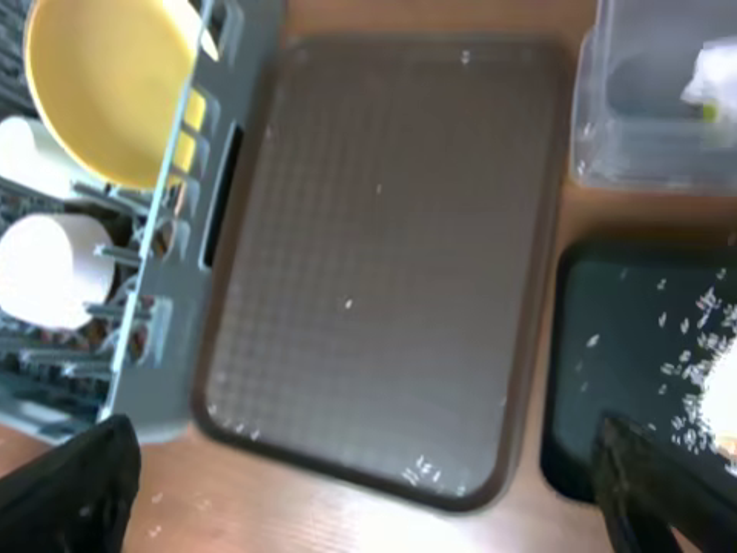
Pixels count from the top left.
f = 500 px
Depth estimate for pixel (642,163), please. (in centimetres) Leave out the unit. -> 39.7
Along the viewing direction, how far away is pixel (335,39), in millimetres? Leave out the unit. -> 503
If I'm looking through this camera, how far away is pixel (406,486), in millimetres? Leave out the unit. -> 411
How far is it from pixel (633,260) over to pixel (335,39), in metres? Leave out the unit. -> 0.350
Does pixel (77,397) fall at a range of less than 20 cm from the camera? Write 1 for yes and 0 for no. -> 0
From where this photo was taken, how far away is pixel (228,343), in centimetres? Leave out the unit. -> 48.0
